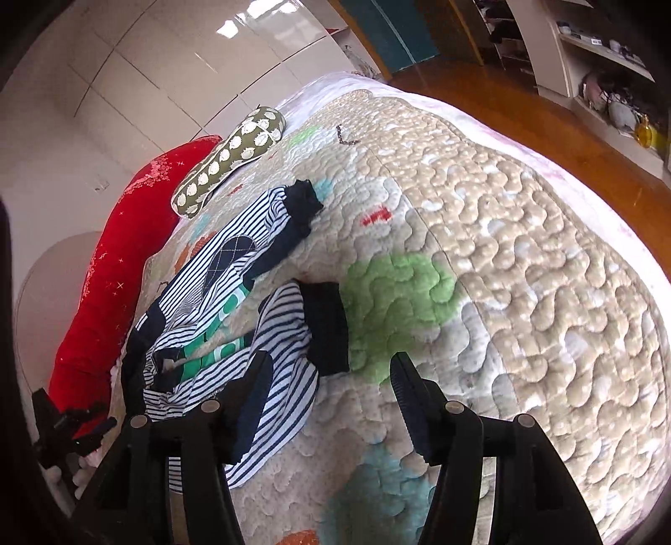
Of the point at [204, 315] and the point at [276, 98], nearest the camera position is the point at [204, 315].
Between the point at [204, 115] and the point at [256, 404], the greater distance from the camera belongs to the point at [204, 115].
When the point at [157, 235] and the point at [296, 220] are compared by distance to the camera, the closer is the point at [296, 220].
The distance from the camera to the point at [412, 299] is 0.15 m.
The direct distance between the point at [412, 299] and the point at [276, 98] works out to 2.10 m.
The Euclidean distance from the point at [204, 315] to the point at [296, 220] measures 0.16 m.
